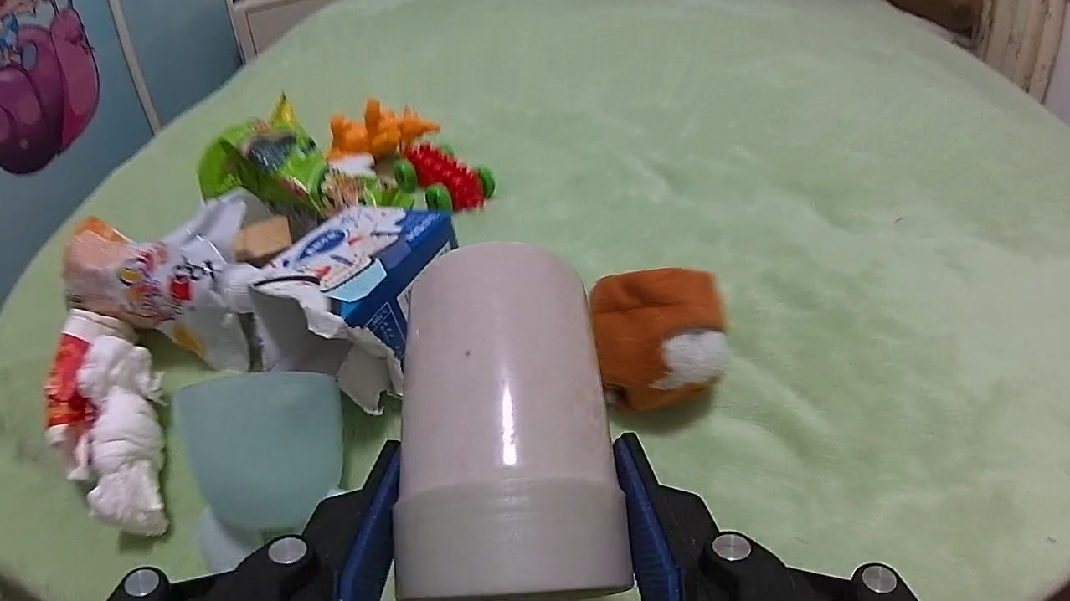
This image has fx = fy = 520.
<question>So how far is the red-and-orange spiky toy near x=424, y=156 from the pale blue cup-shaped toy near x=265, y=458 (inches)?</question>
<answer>approximately 8.5 in</answer>
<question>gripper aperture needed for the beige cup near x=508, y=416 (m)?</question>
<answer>approximately 0.042 m</answer>
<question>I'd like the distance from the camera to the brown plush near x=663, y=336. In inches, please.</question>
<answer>approximately 6.7 in</answer>
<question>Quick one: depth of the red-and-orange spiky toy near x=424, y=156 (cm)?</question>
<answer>approximately 30.6 cm</answer>
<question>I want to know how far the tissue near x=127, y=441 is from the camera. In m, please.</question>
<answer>approximately 0.168 m</answer>
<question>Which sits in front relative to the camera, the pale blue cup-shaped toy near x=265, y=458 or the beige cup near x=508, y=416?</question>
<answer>the beige cup</answer>
